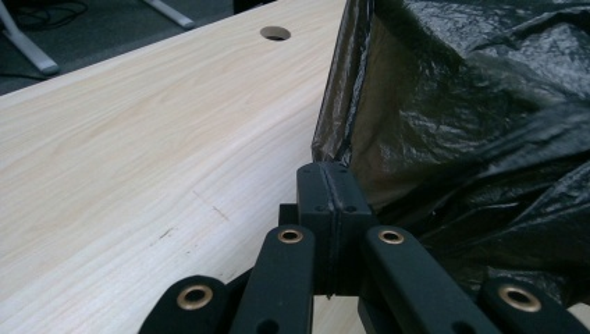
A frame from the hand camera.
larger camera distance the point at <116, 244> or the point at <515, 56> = point at <116, 244>
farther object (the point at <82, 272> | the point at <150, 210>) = point at <150, 210>
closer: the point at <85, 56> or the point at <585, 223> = point at <585, 223>
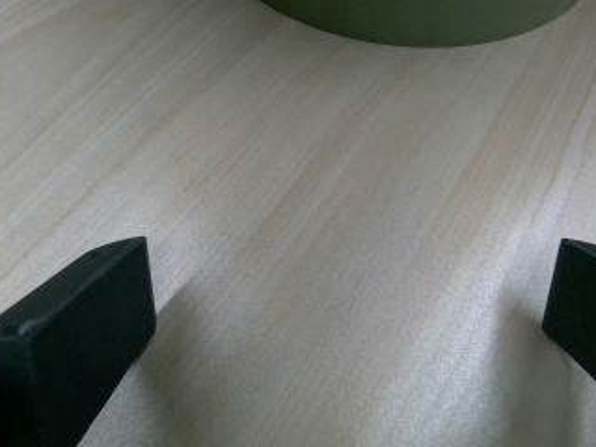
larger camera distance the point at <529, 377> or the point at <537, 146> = point at <537, 146>
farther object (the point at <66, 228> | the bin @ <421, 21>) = bin @ <421, 21>
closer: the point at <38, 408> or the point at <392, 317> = point at <38, 408>
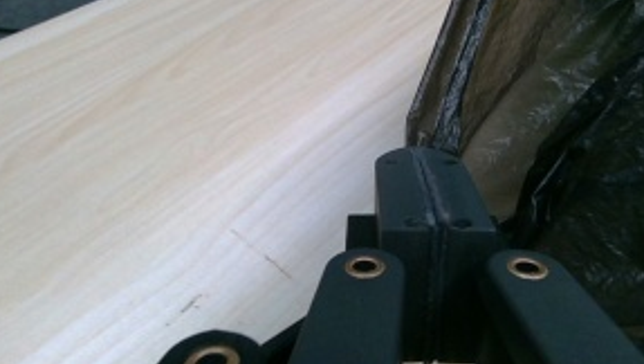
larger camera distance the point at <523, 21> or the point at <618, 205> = point at <523, 21>
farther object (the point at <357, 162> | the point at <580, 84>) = point at <357, 162>
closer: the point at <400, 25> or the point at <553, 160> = point at <553, 160>
